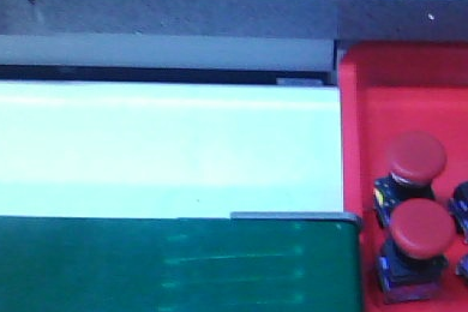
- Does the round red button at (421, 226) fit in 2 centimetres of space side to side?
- No
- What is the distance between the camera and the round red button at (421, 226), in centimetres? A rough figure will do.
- Looks like 34 centimetres.
